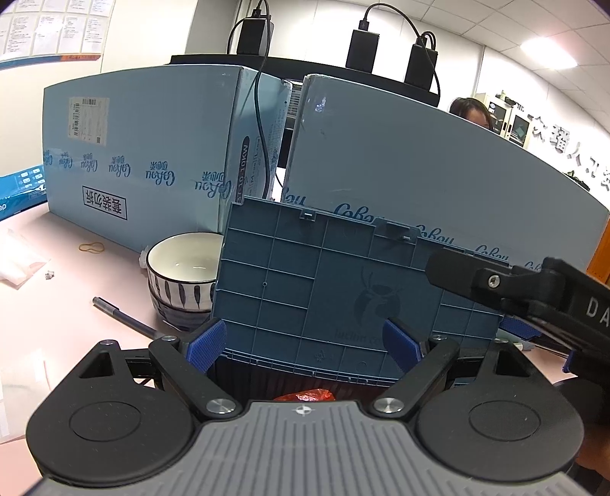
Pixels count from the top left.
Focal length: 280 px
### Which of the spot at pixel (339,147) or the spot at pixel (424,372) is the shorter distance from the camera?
The spot at pixel (424,372)

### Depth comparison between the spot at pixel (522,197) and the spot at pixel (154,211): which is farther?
The spot at pixel (154,211)

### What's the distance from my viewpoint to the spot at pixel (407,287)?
Around 6.8 inches

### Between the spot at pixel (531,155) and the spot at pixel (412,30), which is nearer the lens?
The spot at pixel (531,155)

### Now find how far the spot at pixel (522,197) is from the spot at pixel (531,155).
Around 2.0 inches

